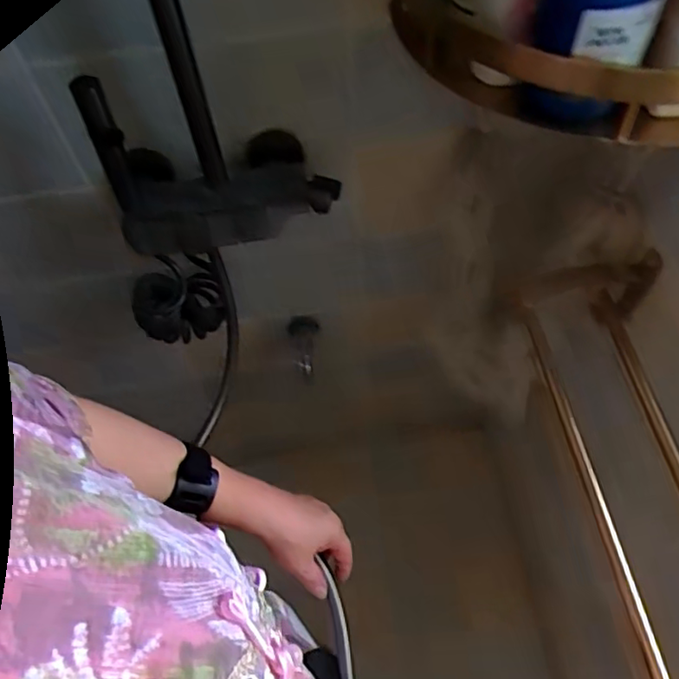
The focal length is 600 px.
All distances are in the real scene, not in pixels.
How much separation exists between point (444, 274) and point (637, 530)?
41.1 cm

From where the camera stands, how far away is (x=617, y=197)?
62.1cm

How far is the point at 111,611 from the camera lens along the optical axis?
22.9 cm

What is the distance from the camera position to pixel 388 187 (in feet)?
2.481

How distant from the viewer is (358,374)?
1064mm

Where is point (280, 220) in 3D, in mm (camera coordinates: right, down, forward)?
(-60, -120, 608)

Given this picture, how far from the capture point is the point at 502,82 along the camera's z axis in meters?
0.454

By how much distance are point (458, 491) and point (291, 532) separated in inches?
28.19

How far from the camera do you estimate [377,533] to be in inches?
47.99

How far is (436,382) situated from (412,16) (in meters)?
0.625

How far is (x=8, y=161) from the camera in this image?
64.2 cm

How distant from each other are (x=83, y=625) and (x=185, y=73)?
0.463 meters

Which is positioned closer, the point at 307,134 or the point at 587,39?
the point at 587,39

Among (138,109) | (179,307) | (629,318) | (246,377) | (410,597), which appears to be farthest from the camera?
(410,597)

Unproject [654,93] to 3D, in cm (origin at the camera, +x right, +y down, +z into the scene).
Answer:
(20.8, -16.2, 40.0)

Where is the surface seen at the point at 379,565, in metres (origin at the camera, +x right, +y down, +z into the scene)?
(0.080, 0.446, 1.196)

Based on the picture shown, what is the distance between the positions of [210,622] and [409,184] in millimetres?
599

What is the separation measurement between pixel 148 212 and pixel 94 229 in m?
0.127

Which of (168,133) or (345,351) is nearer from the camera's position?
(168,133)

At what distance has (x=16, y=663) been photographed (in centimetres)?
20.1

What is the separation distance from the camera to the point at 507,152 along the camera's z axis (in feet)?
2.196

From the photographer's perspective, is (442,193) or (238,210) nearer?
(238,210)

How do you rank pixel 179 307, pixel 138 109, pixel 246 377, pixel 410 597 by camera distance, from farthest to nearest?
pixel 410 597, pixel 246 377, pixel 179 307, pixel 138 109
